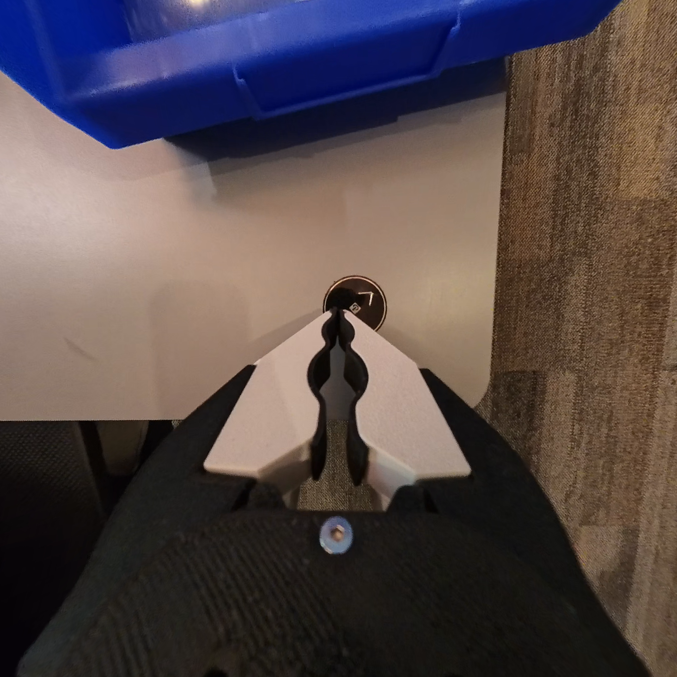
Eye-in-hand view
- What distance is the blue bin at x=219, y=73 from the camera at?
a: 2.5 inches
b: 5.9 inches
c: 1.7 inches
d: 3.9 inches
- d: 3.9 inches
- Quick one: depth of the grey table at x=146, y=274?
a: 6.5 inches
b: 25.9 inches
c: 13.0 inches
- a: 6.5 inches
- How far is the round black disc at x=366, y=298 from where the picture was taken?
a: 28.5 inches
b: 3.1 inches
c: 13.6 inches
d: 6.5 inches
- d: 6.5 inches
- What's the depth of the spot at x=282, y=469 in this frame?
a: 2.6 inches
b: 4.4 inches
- a: 2.6 inches
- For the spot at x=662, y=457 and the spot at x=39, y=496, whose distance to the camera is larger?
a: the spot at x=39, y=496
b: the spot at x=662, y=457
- b: the spot at x=662, y=457
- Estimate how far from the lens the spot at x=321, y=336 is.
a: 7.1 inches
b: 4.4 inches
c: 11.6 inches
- b: 4.4 inches
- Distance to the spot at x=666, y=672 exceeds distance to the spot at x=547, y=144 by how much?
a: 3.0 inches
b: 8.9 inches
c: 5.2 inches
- b: 8.9 inches
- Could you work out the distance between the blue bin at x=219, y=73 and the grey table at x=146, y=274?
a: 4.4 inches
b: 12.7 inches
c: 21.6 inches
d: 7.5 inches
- a: 4.4 inches
